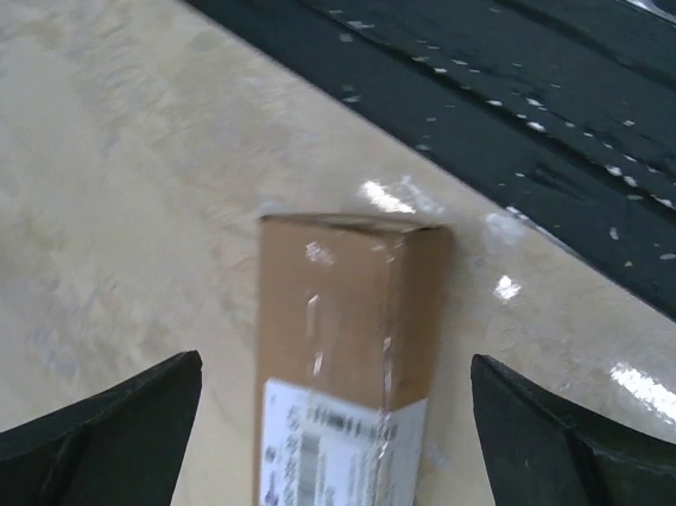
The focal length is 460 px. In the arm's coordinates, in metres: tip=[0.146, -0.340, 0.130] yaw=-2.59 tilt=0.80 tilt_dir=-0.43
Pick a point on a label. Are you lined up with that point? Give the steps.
Label: at (338, 466)
Going straight down, the gripper lands at: (419, 314)
Offset right in the image ≈ -0.029 m
Offset up in the image ≈ -0.074 m
Image right, in the arm's axes = (cos(yaw), sin(yaw)) = (cos(-2.59), sin(-2.59)) = (-0.852, -0.524)
Image up, in the arm's axes = (-sin(yaw), cos(yaw)) = (0.524, -0.852)
Move = offset right × image right + offset up × image up = -0.029 × (-0.852, -0.524) + (-0.074) × (0.524, -0.852) = (-0.014, 0.078) m
Target = tip + move = (0.146, -0.340) + (-0.014, 0.078) = (0.132, -0.262) m
Length of the move = √((-0.014)² + 0.078²) = 0.079 m
Lined up (within 0.02 m)? 0.079 ≥ 0.02, so no
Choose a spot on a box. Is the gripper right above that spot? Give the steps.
Box: at (351, 284)
Going straight down, the gripper lands at: (419, 314)
Offset right in the image ≈ -0.024 m
Offset up in the image ≈ 0.015 m
Image right, in the arm's axes = (cos(yaw), sin(yaw)) = (cos(-2.59), sin(-2.59)) = (-0.852, -0.524)
Image up, in the arm's axes = (-sin(yaw), cos(yaw)) = (0.524, -0.852)
Move = offset right × image right + offset up × image up = -0.024 × (-0.852, -0.524) + 0.015 × (0.524, -0.852) = (0.028, 0.000) m
Target = tip + move = (0.146, -0.340) + (0.028, 0.000) = (0.174, -0.340) m
Length of the move = √(0.028² + 0.000²) = 0.028 m
Lined up (within 0.02 m)? 0.028 ≥ 0.02, so no
